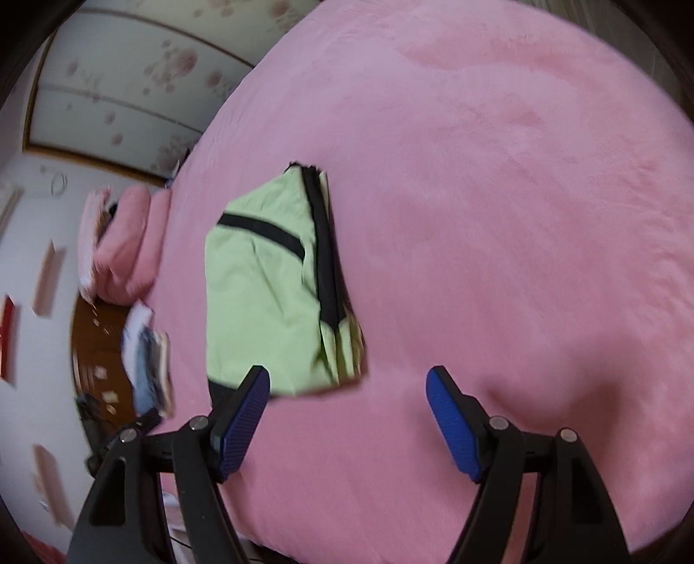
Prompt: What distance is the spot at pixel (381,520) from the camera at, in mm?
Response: Approximately 182 mm

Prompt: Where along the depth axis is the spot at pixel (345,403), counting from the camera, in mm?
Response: Approximately 234 mm

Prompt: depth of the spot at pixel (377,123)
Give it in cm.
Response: Approximately 26.9 cm

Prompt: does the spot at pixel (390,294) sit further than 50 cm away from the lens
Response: No

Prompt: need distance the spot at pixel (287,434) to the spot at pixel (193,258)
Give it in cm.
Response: Approximately 56.5 cm

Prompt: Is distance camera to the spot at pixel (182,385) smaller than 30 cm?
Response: No

